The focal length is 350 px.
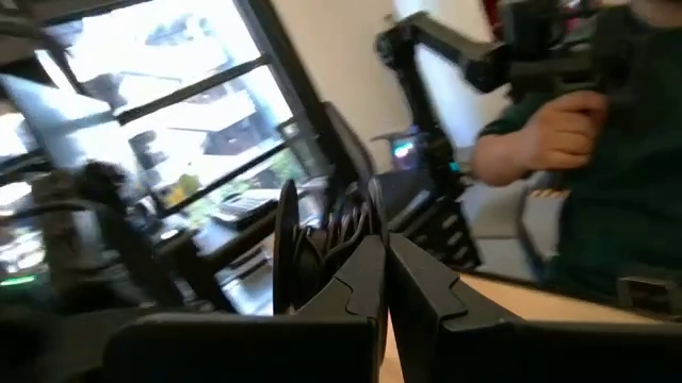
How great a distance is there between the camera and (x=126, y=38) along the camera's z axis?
2.779m

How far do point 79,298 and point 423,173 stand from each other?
675mm

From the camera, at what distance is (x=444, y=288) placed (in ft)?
0.222

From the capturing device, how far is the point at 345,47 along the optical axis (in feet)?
9.640

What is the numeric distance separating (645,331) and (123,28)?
11.680ft

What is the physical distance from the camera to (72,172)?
0.414 metres

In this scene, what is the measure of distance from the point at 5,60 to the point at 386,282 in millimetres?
3215

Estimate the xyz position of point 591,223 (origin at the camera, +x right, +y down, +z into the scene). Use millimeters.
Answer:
(387, 45, 532)

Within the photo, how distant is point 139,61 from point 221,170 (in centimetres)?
110.8

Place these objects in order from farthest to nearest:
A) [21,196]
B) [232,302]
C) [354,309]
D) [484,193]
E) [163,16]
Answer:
[163,16] > [232,302] > [484,193] > [21,196] > [354,309]

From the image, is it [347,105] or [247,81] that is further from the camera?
[247,81]

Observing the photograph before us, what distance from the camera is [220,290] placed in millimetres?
907

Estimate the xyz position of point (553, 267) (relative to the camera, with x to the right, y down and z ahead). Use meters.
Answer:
(0.384, 0.133, 0.626)

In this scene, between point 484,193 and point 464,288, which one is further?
point 484,193

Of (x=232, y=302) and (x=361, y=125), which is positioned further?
(x=361, y=125)

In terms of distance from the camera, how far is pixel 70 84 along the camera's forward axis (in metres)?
2.563

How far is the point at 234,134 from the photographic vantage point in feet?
10.620

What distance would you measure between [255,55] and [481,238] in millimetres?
3130

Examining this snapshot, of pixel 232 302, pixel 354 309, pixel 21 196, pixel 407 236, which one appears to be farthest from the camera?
pixel 232 302

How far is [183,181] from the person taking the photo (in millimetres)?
2983

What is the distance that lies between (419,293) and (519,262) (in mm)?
854

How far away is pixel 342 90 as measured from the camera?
2.926 m

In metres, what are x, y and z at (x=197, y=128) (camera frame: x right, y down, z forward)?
(-1.306, -0.596, 3.058)
